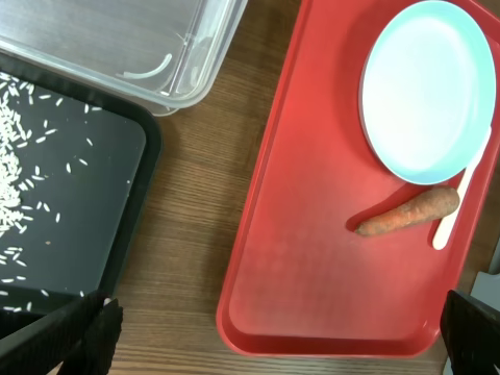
**I wonder which is closer to the gripper fingertips, the black tray at 103,192 or the white spoon at 443,233.**
black tray

**How far from the tips of my gripper is the orange carrot at 436,202? Answer in metres. Round it.**
0.31

**Which way should the end effector shift to line up with the red tray at 334,293, left or right?**
right

**After going 0.4m forward, am I still short of the red tray at 334,293? Write 1 for yes and 0 for no.**
0

